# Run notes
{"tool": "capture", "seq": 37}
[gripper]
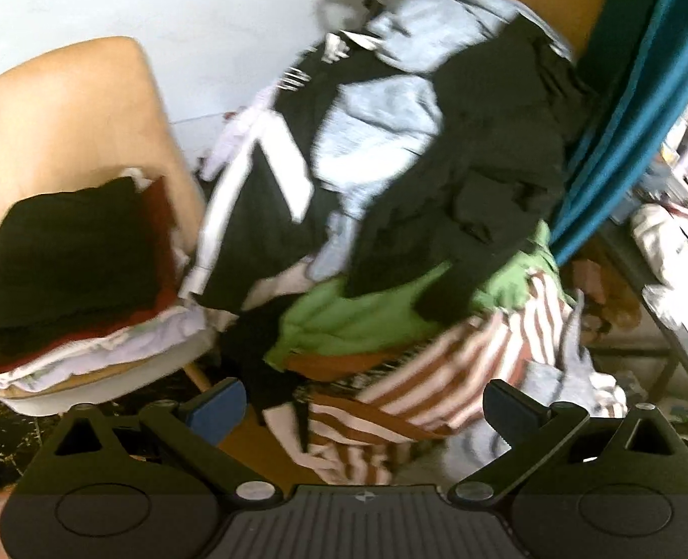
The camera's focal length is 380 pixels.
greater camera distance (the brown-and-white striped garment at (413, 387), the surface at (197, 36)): the surface at (197, 36)
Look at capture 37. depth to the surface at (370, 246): 48.8 cm
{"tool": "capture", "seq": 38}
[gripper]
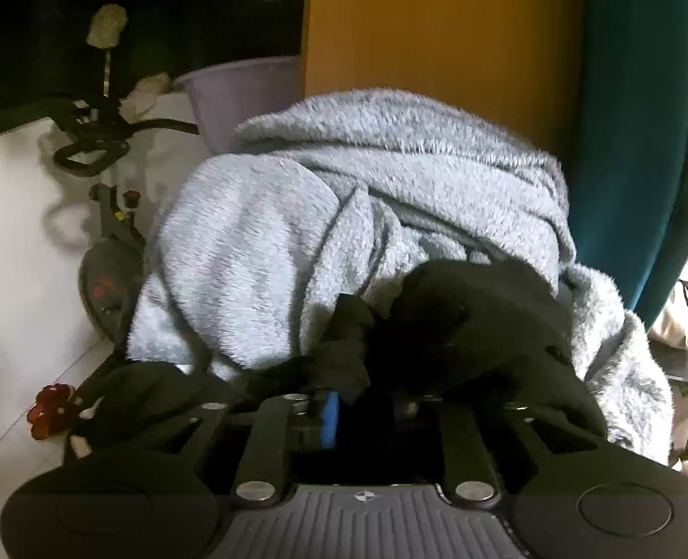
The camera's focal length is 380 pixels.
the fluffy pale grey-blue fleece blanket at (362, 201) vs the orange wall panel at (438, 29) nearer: the fluffy pale grey-blue fleece blanket
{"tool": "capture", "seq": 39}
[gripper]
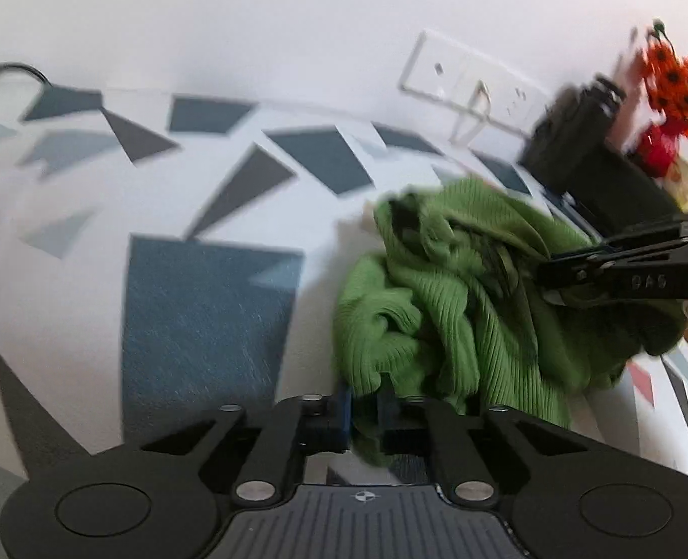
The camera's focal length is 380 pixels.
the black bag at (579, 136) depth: 52.9 cm
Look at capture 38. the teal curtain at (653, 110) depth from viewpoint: 19.7 cm
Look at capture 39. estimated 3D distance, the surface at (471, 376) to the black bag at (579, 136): 59.2 cm
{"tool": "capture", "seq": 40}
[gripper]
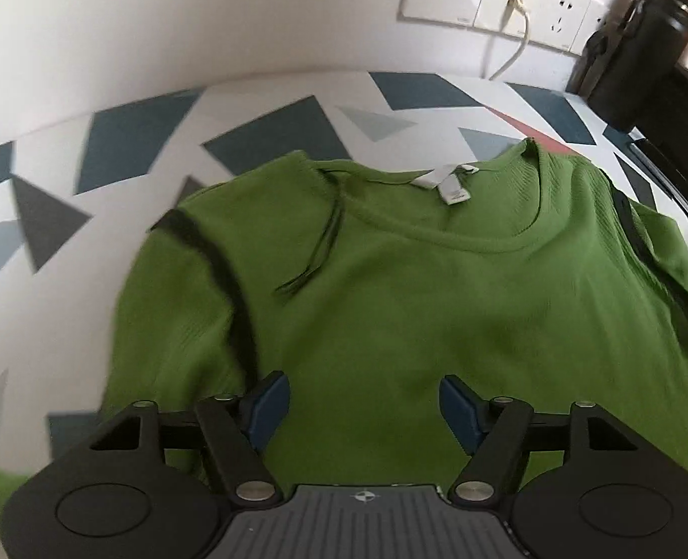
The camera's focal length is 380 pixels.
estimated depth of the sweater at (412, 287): 19.7 cm
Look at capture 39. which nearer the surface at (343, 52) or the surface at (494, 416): the surface at (494, 416)
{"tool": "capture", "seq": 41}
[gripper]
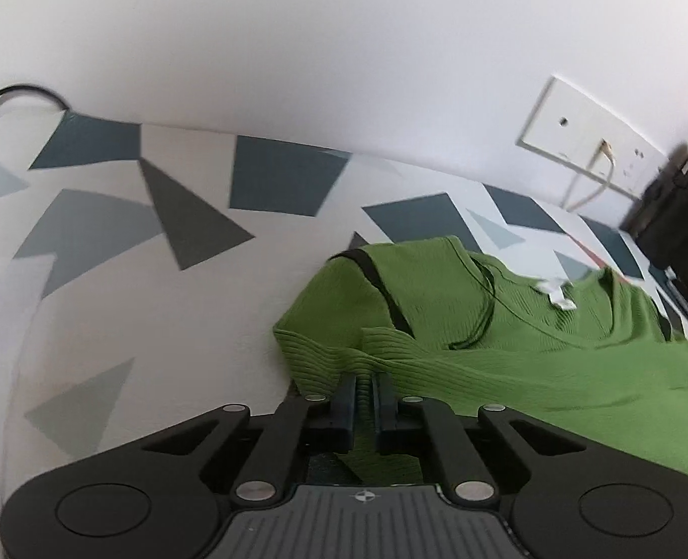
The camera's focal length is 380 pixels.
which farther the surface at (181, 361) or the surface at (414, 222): the surface at (414, 222)
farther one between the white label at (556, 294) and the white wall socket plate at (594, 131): the white wall socket plate
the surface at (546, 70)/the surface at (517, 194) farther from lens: the surface at (517, 194)
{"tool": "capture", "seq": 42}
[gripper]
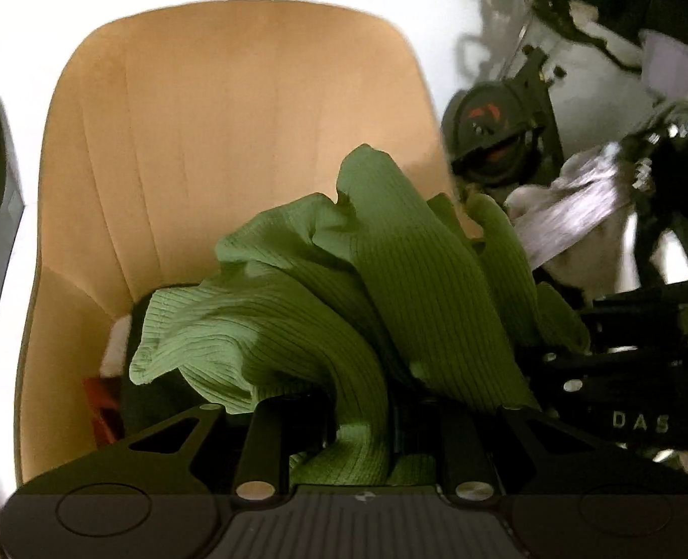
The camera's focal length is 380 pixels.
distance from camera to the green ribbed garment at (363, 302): 11.1 cm
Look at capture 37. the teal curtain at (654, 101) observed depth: 38.5 cm
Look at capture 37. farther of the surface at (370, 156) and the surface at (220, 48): the surface at (220, 48)
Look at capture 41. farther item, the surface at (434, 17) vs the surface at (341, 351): the surface at (434, 17)
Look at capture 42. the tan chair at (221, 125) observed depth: 27.7 cm
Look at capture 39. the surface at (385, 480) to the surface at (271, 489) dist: 12.1 cm
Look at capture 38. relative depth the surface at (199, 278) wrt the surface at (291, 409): 12.2 cm
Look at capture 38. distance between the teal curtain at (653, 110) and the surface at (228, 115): 64.1 cm
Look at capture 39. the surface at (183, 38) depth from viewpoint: 35.2 cm
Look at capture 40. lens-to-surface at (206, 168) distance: 24.0 cm
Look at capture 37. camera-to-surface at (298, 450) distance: 46.5 cm
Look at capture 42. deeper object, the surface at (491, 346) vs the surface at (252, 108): the surface at (252, 108)
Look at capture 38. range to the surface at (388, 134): 26.2 cm
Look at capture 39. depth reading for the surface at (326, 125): 44.1 cm
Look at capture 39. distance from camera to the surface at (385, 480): 16.1 cm
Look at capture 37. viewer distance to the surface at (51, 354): 44.3 cm
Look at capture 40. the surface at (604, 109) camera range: 39.0 cm
